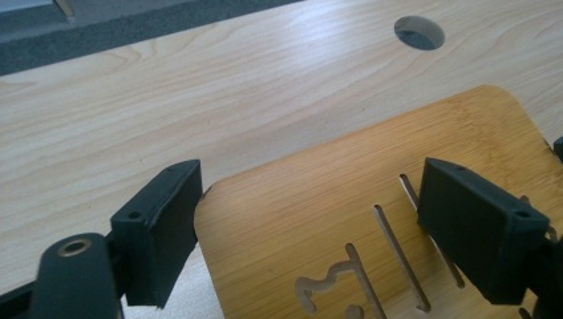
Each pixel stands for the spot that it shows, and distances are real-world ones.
The direct distance between the spot at pixel [480, 242] and the spot at pixel [430, 278] works out to 0.9 inches.
Measured from the camera, the spot at pixel [446, 283] is 3.2 inches away.
The spot at pixel [375, 112] lies at roughly 9.0 inches from the camera.
From where the picture was taken, the spot at pixel [278, 258] is about 3.2 inches away.
